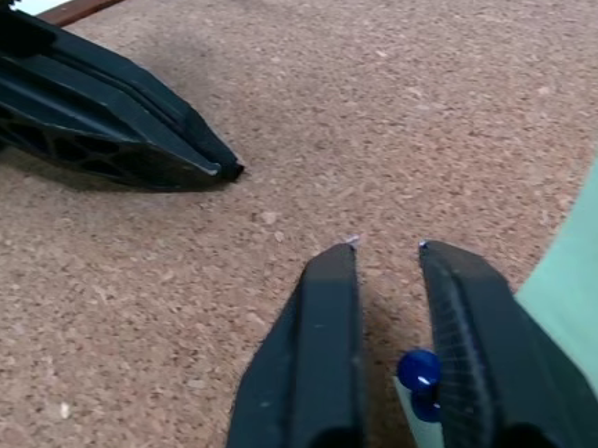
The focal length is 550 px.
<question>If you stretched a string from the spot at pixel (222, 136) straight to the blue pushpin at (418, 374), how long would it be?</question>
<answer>9.6 cm</answer>
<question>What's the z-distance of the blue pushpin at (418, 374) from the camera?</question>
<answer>8.7 cm</answer>
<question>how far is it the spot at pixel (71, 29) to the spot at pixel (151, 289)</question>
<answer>15.3 cm</answer>
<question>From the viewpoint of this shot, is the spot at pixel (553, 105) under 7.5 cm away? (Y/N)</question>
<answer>N</answer>
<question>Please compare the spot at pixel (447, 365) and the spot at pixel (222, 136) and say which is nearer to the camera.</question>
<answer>the spot at pixel (447, 365)</answer>
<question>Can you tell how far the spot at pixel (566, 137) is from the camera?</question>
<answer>13.3 cm</answer>
